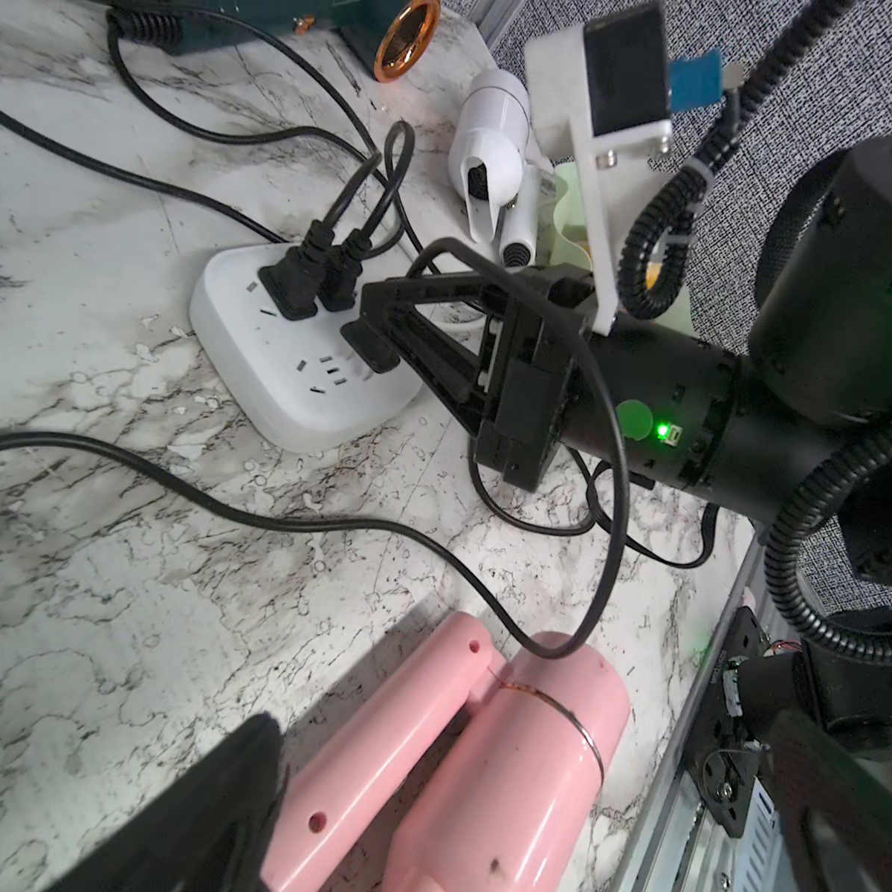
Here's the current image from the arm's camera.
Q1. What distance is the white power strip located at (310, 395) from the camera at (inches)?
A1. 9.2

Q2. Find the gripper displacement, left-right and up-down in the camera view, that aligns it with the black plug located at (345, 258). Give it in inches.
A2. left: 3.3; up: 2.3

Q3. For alignment with the white power strip located at (310, 395), how much vertical motion in the tool frame does the gripper need (inches)?
A3. up: 0.2

Q4. On which side, left or right, of the fingers is the white power strip located at (310, 395)?
A4. left

Q5. What's the remaining forward stroke to the black plug located at (345, 258) (inches)?
A5. 7.9

